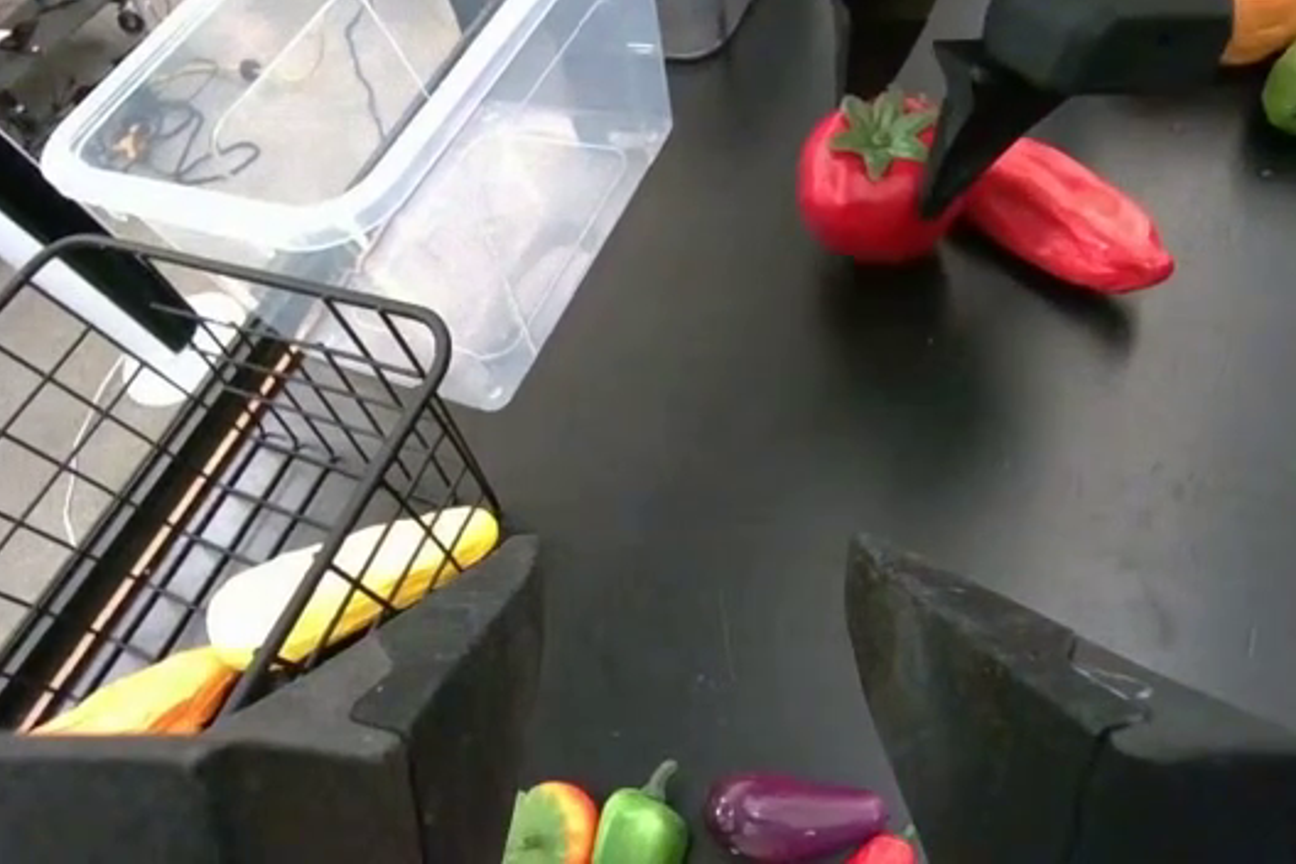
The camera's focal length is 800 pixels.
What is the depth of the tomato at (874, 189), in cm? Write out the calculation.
Real size ≈ 6.9 cm
Opposite edges: (850, 97), (893, 260)
Apparent size = √((893 − 850)² + (260 − 97)²) = 169 px
Distance from the camera = focal length × real size / apparent size = 800 × 6.9 / 169 = 32.7 cm
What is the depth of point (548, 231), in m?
0.369
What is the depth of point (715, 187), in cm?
42.5
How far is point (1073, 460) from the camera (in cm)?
30.1
